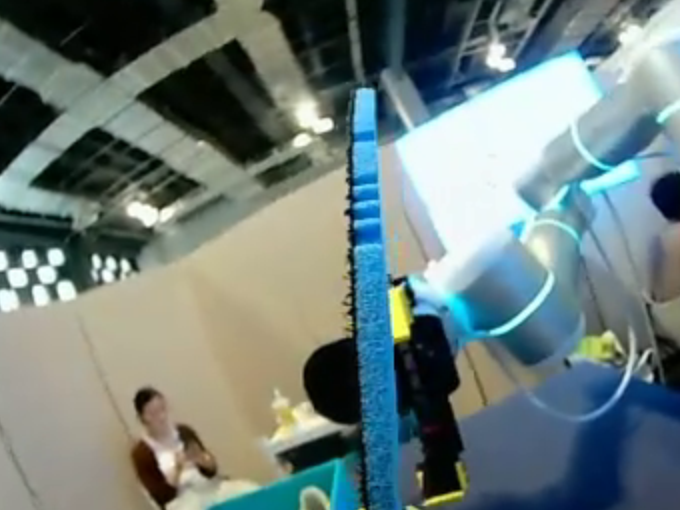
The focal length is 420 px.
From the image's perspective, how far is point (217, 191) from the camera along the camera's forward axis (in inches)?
266.50

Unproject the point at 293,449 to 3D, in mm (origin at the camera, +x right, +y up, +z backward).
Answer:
(-236, -889, -1814)

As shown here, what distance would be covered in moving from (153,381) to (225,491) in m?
0.857

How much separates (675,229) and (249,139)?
5.865 metres

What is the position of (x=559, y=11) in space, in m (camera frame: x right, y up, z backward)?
(2.972, 3.834, -4.912)

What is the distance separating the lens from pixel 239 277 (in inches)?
104.93

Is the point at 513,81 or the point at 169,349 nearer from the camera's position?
the point at 513,81

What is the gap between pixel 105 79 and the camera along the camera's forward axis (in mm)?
3795

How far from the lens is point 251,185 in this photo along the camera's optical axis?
695.9cm

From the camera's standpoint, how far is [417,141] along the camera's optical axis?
6.886 feet

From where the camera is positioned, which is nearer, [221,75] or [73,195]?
[221,75]

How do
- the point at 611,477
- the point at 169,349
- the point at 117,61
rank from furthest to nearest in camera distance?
1. the point at 117,61
2. the point at 169,349
3. the point at 611,477

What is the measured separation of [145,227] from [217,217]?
1.312 m

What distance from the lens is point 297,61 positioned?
5166mm

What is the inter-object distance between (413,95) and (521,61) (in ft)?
5.775

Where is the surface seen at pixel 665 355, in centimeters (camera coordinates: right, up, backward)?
(175.0, -45.2, -174.9)

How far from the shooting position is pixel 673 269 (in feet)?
5.124

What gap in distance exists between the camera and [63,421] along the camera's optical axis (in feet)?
5.628

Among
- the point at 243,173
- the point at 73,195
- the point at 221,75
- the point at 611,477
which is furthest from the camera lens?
the point at 243,173

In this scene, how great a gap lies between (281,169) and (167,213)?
2.057 m

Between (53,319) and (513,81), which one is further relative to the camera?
(53,319)

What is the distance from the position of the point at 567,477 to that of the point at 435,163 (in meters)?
1.737

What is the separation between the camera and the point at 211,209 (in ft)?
23.452
